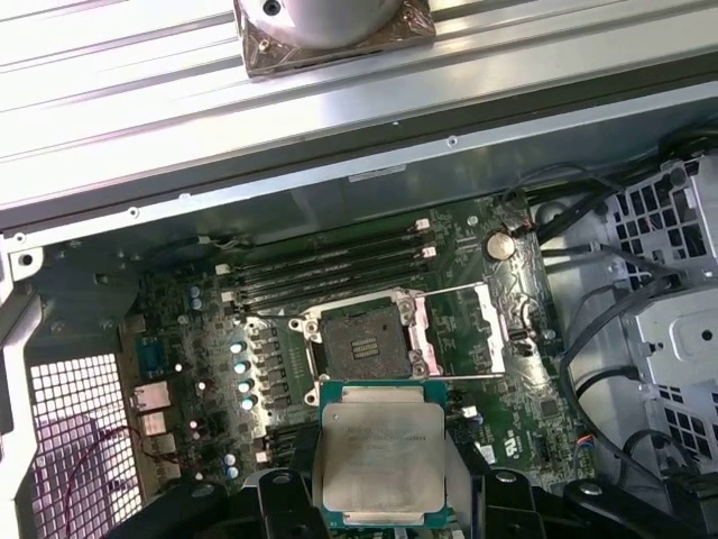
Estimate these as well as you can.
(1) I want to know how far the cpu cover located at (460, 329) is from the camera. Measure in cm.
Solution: It's 32.8 cm away.
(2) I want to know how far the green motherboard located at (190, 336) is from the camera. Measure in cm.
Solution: It's 33.2 cm away.
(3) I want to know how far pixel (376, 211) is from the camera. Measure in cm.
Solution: It's 32.1 cm away.
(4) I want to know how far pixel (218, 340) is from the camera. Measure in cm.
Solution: It's 33.1 cm away.
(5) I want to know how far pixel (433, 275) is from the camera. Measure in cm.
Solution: It's 33.2 cm away.
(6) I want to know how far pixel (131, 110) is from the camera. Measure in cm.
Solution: It's 37.1 cm away.
